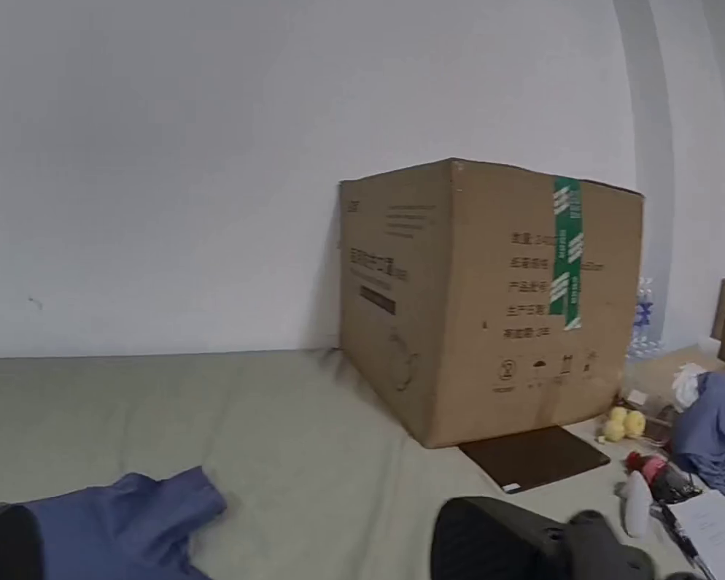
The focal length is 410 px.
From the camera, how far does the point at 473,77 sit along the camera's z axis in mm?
1285

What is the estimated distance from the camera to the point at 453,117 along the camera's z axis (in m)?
1.28

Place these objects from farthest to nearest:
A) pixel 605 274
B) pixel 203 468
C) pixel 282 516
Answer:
pixel 605 274
pixel 203 468
pixel 282 516

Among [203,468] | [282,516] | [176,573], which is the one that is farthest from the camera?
[203,468]

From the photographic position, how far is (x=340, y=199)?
3.960ft

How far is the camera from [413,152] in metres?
1.26

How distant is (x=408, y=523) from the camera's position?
20.17 inches

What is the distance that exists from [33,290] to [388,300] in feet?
3.23

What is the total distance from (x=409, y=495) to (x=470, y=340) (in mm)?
273

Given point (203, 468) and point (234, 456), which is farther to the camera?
point (234, 456)

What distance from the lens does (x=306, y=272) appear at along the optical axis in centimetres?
120.8

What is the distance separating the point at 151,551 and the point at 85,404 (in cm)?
47.8

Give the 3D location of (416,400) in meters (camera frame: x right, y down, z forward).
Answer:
(0.107, 0.206, 0.774)

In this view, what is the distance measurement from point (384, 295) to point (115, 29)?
1039 mm

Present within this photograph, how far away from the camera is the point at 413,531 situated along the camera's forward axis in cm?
49.6

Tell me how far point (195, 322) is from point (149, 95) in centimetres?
66.8

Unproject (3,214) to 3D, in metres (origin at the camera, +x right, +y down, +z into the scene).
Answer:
(-0.993, -0.239, 0.850)

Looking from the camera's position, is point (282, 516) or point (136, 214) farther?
point (136, 214)

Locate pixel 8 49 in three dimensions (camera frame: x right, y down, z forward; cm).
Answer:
(-96.0, -74.7, 76.1)

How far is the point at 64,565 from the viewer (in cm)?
31.6

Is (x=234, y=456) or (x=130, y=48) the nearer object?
(x=234, y=456)

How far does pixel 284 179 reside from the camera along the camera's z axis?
1137mm

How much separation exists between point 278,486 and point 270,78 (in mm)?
1038
